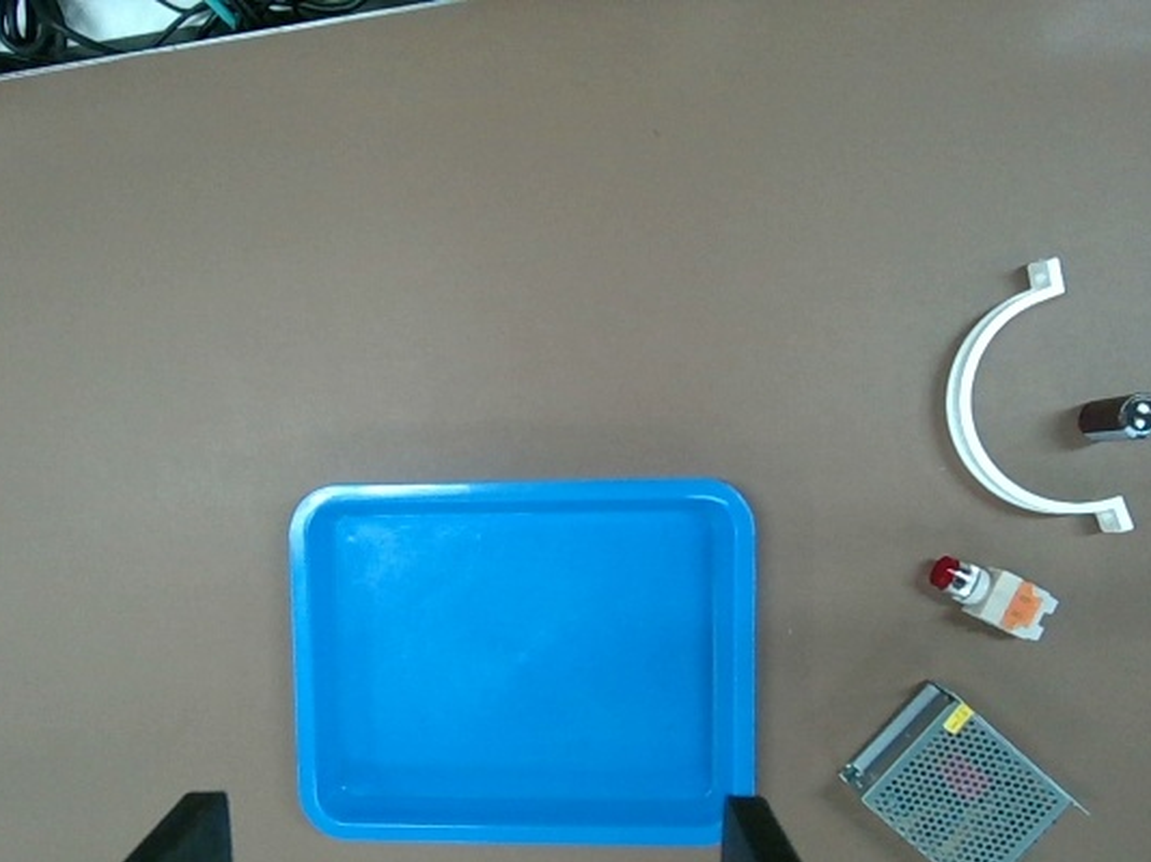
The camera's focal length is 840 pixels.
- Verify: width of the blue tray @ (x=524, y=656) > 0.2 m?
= yes
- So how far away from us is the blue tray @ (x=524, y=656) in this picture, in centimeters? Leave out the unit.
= 63.1
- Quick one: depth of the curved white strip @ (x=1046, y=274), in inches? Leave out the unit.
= 22.6
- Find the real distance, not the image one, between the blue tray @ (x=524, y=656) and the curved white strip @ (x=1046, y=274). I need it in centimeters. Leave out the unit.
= 45.6
